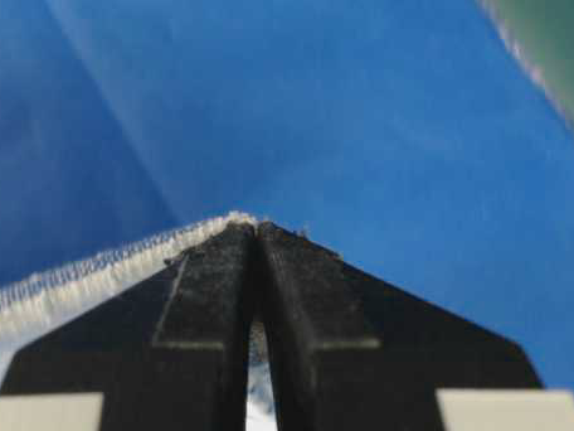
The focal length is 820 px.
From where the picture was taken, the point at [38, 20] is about 33.4 cm away.
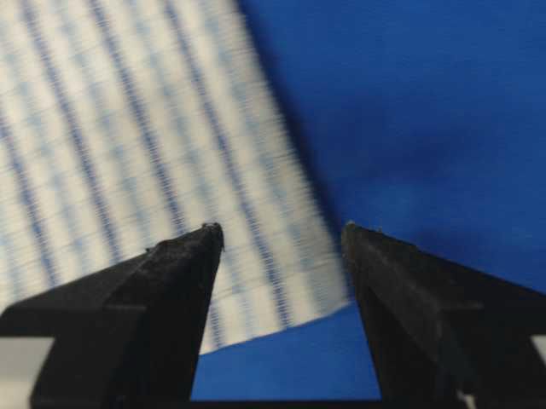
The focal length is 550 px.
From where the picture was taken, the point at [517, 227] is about 19.3 cm away.
